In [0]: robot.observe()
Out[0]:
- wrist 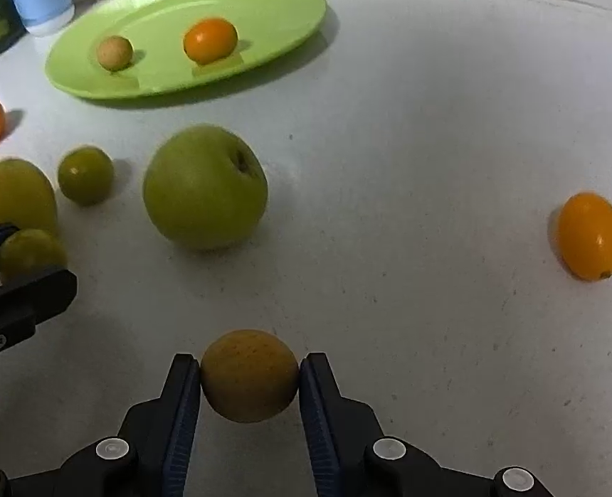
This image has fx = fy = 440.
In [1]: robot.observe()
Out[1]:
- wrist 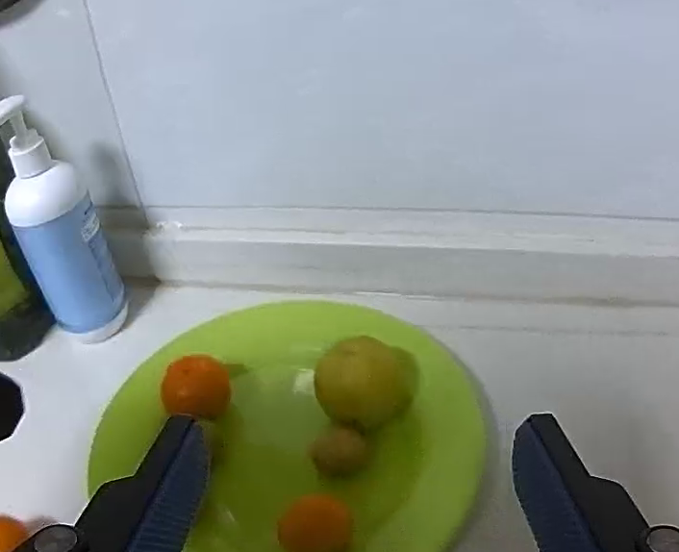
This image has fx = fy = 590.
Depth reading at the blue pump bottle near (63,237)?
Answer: About 361 mm.
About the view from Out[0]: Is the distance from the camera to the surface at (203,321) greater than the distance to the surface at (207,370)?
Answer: Yes.
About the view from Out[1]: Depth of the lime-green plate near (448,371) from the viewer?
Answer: About 337 mm.
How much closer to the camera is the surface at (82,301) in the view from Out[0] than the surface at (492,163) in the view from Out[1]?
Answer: 194 mm.
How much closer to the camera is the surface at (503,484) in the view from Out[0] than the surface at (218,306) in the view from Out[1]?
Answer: 372 mm.
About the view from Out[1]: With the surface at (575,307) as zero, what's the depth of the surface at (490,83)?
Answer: About -62 mm.
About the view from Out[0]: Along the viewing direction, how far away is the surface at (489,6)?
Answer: About 342 mm.
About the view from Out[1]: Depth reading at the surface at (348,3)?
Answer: About 318 mm.
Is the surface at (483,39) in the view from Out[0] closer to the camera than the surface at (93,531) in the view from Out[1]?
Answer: No.
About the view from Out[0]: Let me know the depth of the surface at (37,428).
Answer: About 135 mm.
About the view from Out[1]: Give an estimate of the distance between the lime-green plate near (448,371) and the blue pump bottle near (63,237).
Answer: About 259 mm.
